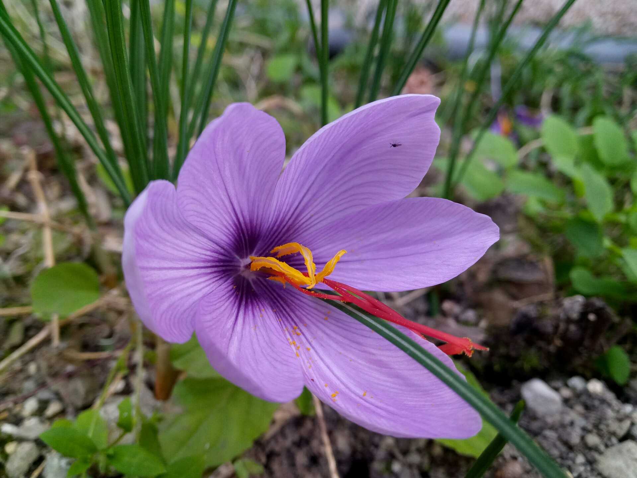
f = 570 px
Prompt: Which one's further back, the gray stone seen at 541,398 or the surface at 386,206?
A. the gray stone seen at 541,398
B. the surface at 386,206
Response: A. the gray stone seen at 541,398

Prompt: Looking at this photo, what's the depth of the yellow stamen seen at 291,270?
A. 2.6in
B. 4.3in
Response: B. 4.3in

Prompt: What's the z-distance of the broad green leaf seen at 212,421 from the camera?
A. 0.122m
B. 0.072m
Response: A. 0.122m

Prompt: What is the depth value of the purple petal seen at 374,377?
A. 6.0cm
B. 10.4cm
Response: B. 10.4cm

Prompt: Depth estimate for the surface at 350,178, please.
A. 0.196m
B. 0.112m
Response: B. 0.112m

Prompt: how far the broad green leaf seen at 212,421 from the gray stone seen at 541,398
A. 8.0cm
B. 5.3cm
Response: A. 8.0cm

